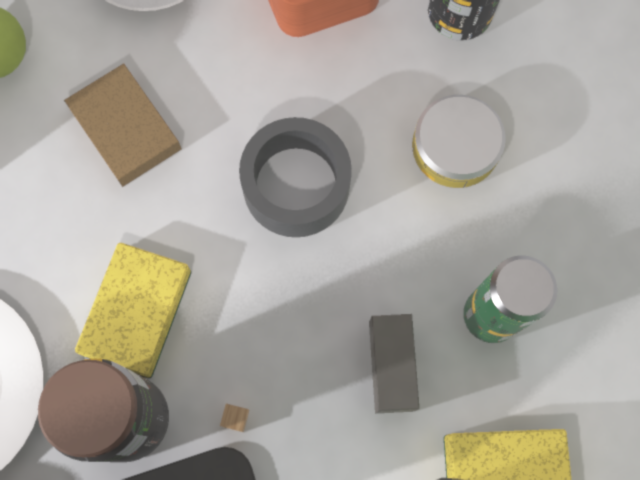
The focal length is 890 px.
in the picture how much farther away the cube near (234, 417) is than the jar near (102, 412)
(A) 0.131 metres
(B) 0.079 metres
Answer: A
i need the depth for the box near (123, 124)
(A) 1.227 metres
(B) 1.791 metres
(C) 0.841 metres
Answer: C
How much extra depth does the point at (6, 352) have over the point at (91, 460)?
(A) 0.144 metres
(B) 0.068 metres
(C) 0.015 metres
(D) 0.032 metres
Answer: A
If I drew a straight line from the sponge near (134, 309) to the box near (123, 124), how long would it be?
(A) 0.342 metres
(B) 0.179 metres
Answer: B
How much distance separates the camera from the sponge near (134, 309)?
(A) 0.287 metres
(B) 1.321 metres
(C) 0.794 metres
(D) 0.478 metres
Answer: C
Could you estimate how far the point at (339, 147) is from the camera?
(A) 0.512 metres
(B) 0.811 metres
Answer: B
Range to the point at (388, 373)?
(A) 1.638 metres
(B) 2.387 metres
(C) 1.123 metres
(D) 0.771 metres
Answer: D
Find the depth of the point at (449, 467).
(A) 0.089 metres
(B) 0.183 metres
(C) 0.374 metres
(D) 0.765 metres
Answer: D
